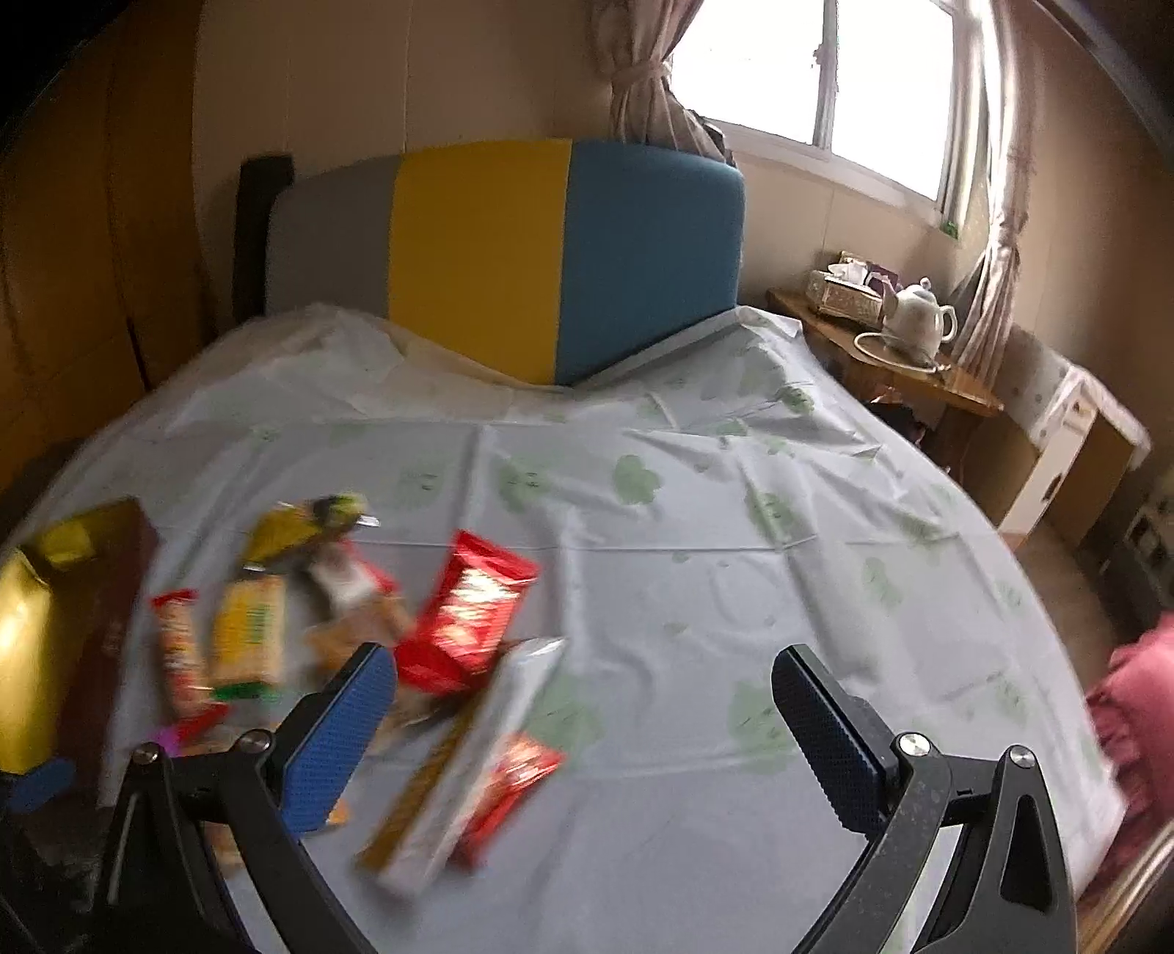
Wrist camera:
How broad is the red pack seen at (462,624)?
2.0 inches.
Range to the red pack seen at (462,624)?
10.0 inches.
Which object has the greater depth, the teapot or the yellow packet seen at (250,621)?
The teapot.
